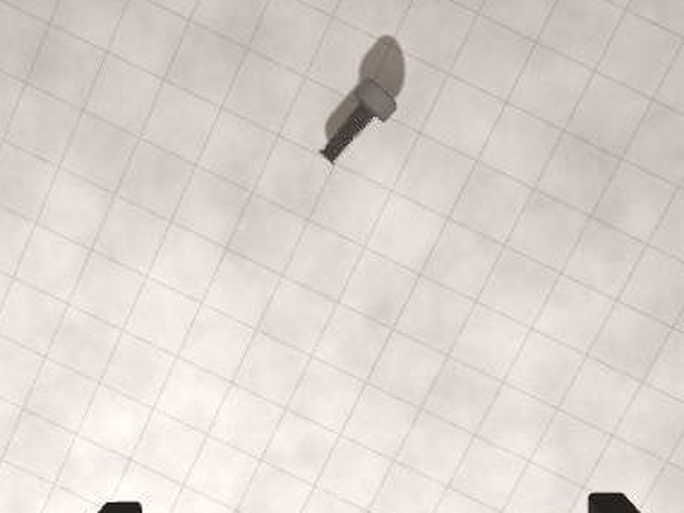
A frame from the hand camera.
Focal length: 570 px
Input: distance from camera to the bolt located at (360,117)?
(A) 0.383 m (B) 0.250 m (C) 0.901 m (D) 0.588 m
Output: B
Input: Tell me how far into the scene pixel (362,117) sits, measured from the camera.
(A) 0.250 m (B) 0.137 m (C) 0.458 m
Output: A
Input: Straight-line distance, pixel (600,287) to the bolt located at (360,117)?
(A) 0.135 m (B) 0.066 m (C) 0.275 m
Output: A
